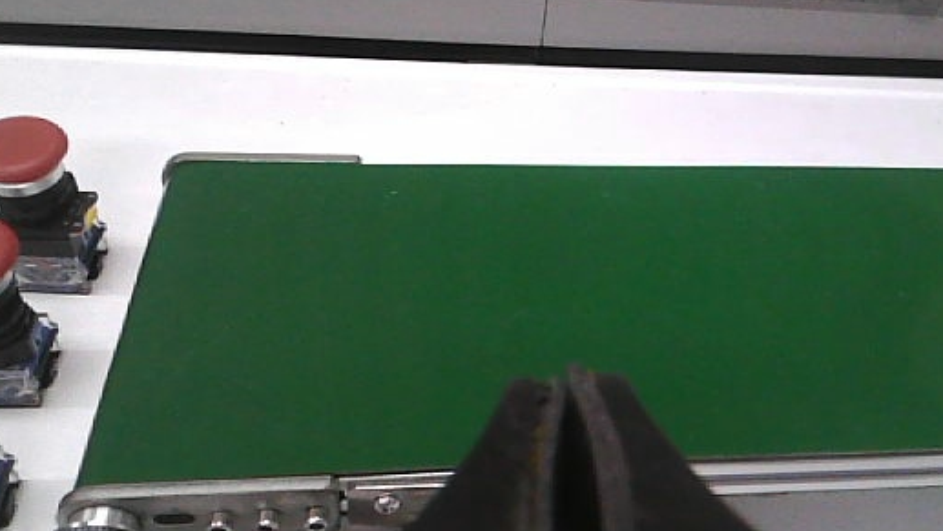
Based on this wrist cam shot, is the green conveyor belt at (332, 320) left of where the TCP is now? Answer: Yep
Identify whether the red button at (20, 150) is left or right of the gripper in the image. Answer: Left
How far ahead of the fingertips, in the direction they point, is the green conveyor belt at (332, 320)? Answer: 20 centimeters
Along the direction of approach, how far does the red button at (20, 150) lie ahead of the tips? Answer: 26 centimeters
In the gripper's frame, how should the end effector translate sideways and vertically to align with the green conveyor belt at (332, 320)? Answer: Left by 8 centimeters, down by 7 centimeters
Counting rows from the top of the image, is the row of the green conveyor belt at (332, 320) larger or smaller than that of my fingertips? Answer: Smaller
